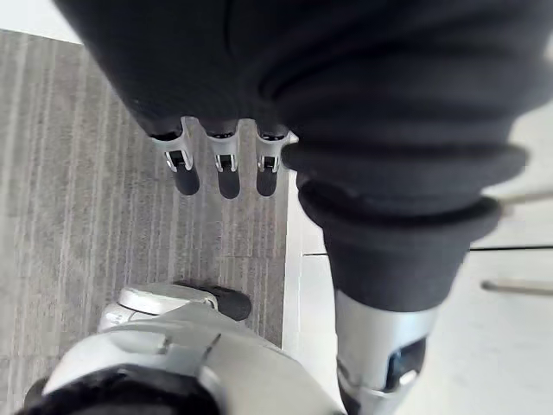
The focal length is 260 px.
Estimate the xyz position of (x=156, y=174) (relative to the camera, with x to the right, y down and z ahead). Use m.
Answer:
(-0.268, -0.086, 0.548)

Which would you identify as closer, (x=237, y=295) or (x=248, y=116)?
(x=248, y=116)

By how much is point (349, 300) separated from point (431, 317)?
2.8 cm

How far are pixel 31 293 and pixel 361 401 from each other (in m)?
0.627

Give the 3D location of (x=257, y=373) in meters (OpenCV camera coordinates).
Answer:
(-0.010, 0.057, 0.095)

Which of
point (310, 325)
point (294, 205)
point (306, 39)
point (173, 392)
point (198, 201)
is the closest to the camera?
point (306, 39)

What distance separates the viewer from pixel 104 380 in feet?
0.264

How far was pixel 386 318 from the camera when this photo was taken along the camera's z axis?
7.9 centimetres

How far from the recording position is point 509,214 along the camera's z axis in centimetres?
18.3

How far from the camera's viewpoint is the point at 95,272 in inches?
20.00

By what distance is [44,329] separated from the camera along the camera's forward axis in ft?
1.585

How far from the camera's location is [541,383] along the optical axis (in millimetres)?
158

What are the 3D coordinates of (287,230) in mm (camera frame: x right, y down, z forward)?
(6, 37, 638)

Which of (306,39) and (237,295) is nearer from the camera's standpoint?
(306,39)

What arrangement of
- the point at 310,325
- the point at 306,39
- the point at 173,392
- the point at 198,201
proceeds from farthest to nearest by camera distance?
the point at 198,201
the point at 310,325
the point at 173,392
the point at 306,39

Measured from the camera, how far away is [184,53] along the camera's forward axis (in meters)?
0.065

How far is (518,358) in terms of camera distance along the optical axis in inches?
6.76

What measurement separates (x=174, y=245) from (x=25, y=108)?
14.73 inches

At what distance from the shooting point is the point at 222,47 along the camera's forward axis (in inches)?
2.41

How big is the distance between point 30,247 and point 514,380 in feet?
2.277

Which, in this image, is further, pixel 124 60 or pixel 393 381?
pixel 393 381

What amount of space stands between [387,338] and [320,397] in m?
0.046

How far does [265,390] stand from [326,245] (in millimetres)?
54
